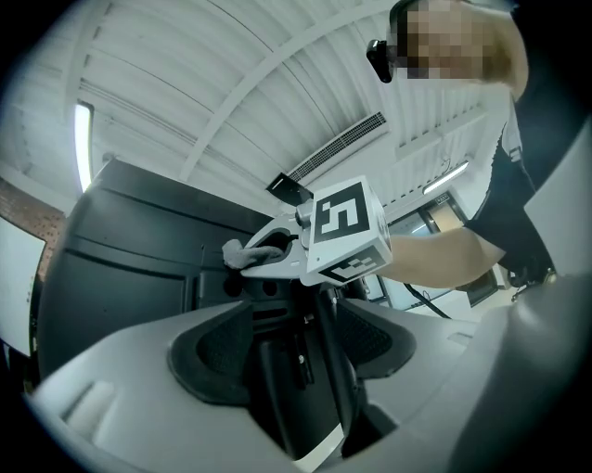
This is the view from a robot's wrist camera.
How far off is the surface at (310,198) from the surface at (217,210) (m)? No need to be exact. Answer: approximately 0.36 m
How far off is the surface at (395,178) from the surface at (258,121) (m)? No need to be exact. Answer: approximately 2.57 m
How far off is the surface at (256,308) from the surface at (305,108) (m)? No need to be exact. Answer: approximately 1.64 m
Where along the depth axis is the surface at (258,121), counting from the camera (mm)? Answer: approximately 1109 mm
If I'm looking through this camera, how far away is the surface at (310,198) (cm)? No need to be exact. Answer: approximately 57 cm
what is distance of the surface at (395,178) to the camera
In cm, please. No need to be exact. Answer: approximately 226 cm
